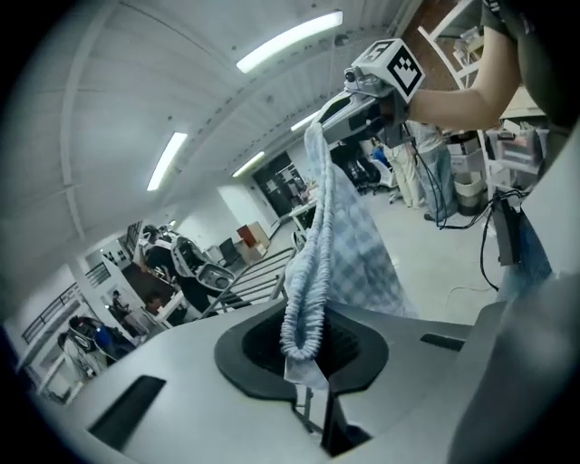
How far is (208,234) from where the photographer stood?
4203mm

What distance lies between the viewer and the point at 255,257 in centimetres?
381.0

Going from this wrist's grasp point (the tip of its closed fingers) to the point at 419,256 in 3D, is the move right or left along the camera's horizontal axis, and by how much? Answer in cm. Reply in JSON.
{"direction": "right", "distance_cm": 123.6}

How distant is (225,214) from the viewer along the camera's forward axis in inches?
151.32

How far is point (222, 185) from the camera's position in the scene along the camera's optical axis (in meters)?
3.836

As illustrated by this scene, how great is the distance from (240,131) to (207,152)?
86.1 cm

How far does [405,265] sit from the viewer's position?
1090mm

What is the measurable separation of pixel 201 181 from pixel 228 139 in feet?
5.645

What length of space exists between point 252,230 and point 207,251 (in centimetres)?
191.5

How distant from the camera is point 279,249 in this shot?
3.543 metres

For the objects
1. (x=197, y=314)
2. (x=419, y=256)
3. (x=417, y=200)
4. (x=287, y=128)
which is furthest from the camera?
(x=287, y=128)

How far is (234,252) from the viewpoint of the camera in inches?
139.51

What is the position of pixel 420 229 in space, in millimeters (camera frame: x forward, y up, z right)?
(1317, 12, 1537)

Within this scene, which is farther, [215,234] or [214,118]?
[215,234]

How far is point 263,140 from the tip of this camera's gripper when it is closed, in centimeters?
437.4

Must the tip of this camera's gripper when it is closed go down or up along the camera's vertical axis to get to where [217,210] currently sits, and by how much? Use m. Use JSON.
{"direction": "up", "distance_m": 0.661}

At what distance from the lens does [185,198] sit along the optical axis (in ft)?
11.212

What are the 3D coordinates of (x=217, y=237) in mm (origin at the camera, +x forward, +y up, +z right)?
(4203, -237, -2515)

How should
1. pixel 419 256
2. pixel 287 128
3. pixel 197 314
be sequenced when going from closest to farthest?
pixel 419 256
pixel 197 314
pixel 287 128

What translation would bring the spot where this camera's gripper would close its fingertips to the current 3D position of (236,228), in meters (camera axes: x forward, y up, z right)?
(3.866, 0.112, -1.733)

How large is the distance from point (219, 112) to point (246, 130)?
1.137 meters

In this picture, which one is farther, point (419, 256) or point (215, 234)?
point (215, 234)

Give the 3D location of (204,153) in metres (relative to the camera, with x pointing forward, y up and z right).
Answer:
(2.450, 1.679, -1.927)

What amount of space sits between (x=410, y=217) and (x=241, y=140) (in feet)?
12.633

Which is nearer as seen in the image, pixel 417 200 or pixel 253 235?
pixel 417 200

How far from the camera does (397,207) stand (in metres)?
1.991

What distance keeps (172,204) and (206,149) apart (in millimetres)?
1903
